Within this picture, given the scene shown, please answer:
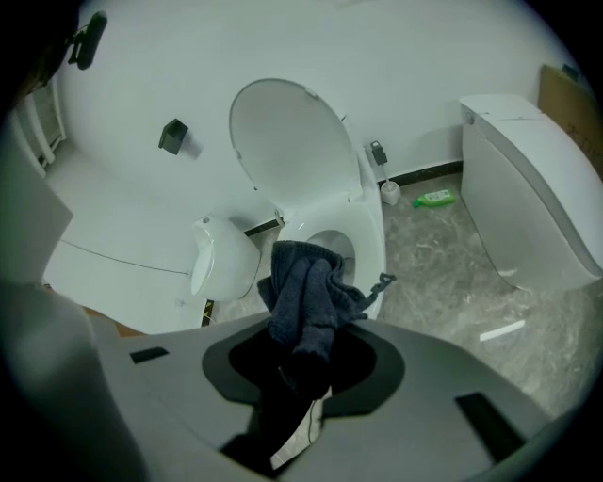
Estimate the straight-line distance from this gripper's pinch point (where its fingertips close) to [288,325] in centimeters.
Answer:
3.4

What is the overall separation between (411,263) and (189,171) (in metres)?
1.502

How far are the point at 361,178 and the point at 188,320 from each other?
2.044 meters

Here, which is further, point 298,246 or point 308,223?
point 308,223

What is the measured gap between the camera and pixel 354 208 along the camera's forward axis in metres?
0.389

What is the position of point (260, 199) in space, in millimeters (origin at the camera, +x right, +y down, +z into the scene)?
(-334, -336, 1048)

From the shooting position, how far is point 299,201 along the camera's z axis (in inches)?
20.22

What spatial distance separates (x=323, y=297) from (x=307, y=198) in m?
0.453

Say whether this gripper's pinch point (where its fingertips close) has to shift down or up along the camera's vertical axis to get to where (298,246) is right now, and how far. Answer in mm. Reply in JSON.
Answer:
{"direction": "up", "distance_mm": 50}

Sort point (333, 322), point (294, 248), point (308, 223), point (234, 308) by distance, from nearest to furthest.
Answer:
point (333, 322) → point (294, 248) → point (308, 223) → point (234, 308)

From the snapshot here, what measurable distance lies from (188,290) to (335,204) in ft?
5.976

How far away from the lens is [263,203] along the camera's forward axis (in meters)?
1.097

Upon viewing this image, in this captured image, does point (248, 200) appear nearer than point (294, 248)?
No

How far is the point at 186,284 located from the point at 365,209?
188.8cm

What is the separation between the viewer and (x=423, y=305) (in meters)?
0.477

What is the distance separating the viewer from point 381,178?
75.1 centimetres

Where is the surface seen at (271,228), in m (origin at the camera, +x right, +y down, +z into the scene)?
(-0.318, -0.141, 1.392)

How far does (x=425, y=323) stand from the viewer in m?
0.441

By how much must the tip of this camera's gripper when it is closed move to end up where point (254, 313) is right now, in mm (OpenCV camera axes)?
(-382, 511, 927)

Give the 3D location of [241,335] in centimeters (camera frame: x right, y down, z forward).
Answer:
(-3.2, 4.9, 6.3)

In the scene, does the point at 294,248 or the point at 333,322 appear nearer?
the point at 333,322

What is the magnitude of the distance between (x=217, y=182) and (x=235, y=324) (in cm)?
113.7

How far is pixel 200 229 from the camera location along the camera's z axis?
3.120 feet

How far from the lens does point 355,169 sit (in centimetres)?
37.3

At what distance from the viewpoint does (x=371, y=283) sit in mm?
295

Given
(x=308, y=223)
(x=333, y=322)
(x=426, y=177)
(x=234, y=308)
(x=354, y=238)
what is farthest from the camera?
(x=234, y=308)

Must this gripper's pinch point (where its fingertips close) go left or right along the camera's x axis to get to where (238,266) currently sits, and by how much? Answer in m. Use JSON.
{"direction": "left", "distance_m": 0.510}
